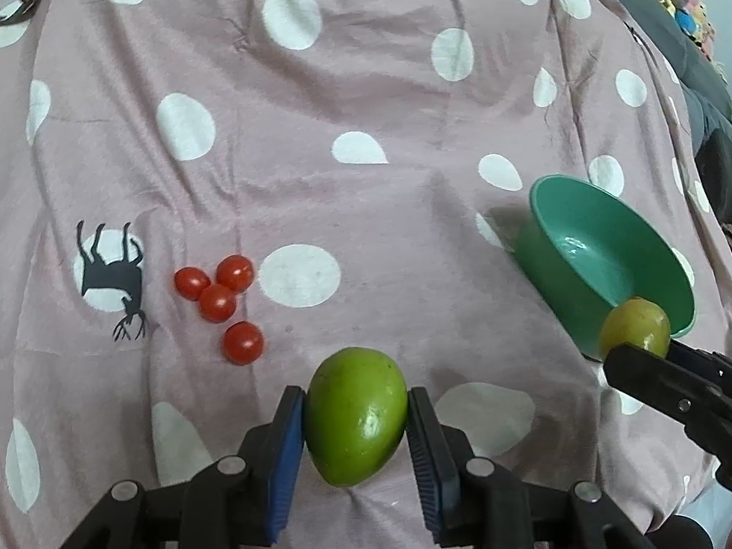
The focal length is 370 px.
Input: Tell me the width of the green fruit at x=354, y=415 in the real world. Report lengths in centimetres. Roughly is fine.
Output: 3
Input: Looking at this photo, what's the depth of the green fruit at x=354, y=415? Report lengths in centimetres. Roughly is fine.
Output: 10
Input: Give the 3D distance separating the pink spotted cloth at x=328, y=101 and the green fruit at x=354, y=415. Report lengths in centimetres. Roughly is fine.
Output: 36
